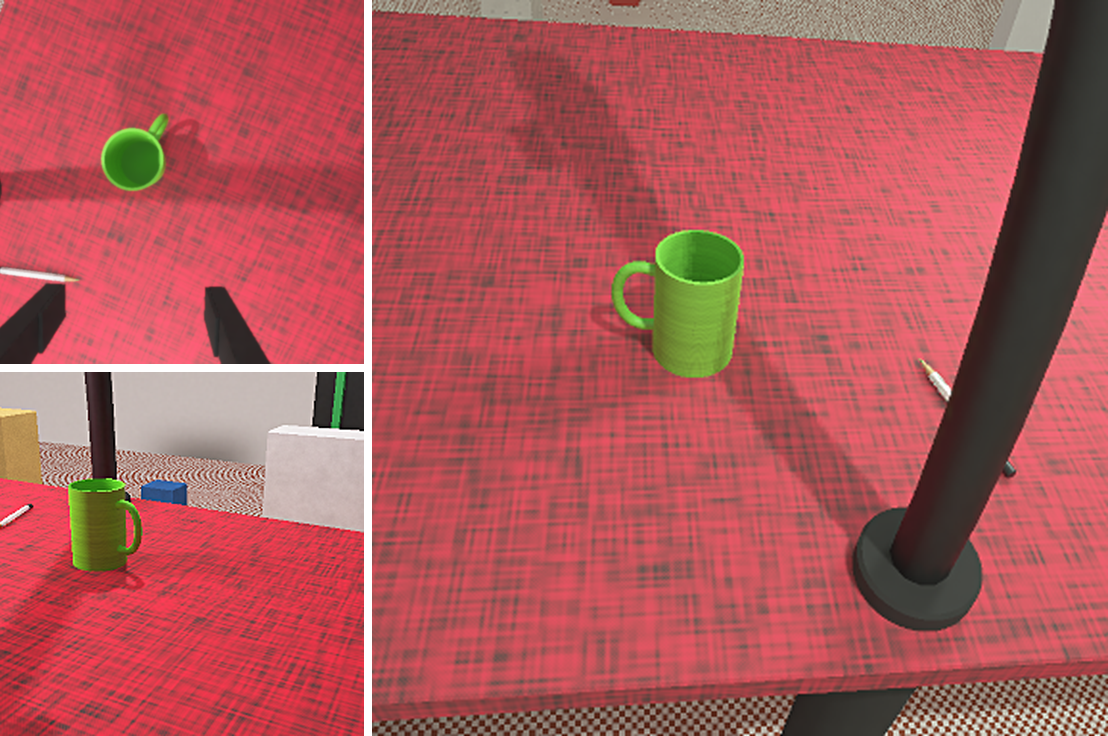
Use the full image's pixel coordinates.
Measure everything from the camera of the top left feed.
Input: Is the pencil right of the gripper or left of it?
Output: left
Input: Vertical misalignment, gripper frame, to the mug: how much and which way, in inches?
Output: up by 2.6
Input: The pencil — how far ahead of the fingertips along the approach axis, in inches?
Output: 11.7
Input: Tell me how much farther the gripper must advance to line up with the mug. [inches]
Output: 11.9
